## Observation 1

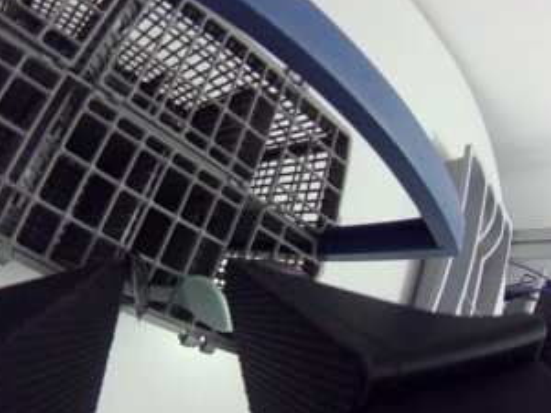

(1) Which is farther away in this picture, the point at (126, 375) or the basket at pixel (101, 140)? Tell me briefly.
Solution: The point at (126, 375) is more distant.
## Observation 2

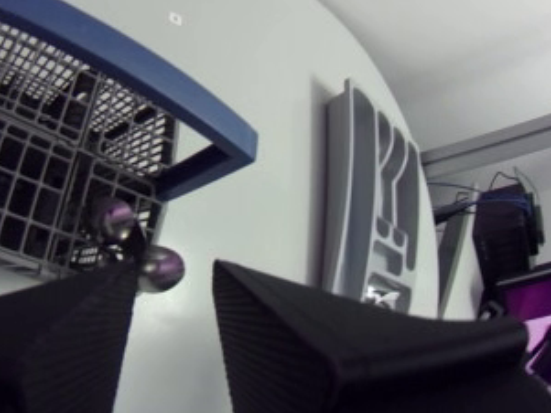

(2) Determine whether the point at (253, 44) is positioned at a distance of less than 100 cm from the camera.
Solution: Yes.
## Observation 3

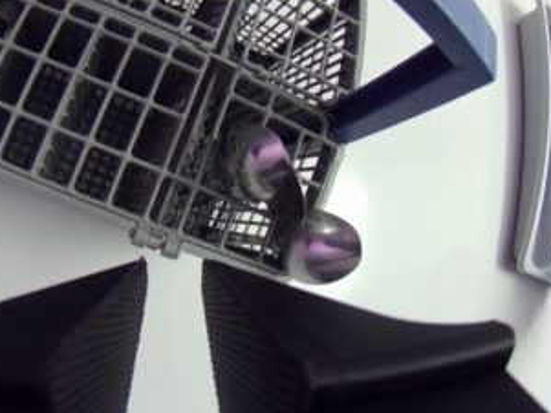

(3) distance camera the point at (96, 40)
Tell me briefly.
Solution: The camera is 13.4 cm from the point at (96, 40).
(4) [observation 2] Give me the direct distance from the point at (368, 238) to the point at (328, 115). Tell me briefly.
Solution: My estimate is 20.9 cm.
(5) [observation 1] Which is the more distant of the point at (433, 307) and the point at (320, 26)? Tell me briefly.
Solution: The point at (433, 307), by depth.
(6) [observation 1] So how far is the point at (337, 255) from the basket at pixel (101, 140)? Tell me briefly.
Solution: Looks like 13.5 cm.
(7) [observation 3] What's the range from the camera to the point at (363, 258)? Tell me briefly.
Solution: Around 33.3 cm.
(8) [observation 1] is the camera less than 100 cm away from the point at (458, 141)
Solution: Yes.
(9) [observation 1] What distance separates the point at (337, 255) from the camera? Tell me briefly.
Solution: Roughly 22.3 cm from the viewpoint.
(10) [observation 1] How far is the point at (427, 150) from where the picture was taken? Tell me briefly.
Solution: About 12.7 cm.
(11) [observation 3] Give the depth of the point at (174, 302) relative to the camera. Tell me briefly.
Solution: 26.4 cm from the camera.
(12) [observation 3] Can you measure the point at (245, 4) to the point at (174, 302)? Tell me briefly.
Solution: They're about 19.0 cm apart.
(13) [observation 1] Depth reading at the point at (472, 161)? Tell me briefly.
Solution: Its depth is about 60.8 cm.
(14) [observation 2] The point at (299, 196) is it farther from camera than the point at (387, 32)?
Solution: No.
